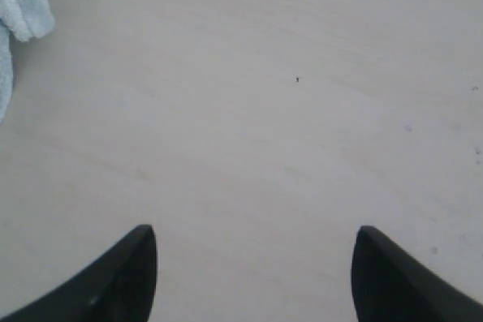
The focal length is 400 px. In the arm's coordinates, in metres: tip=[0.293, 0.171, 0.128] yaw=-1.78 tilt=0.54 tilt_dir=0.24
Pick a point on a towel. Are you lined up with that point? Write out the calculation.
Towel: pixel (21, 7)
Where the gripper would land: (307, 227)
Gap right in the image ≈ -0.191 m
Gap up in the image ≈ 0.145 m
Image right, in the arm's axes = (cos(yaw), sin(yaw)) = (cos(-1.78), sin(-1.78)) = (-0.208, -0.978)
Image up, in the arm's axes = (-sin(yaw), cos(yaw)) = (0.978, -0.208)
Move = gap right · image right + gap up · image up = -0.191 · (-0.208, -0.978) + 0.145 · (0.978, -0.208) = (0.182, 0.157) m
Target = tip + move = (0.293, 0.171) + (0.182, 0.157) = (0.475, 0.328) m
Length of the move = √(0.182² + 0.157²) = 0.240 m
Lined up (within 0.02 m)? 0.240 ≥ 0.02, so no
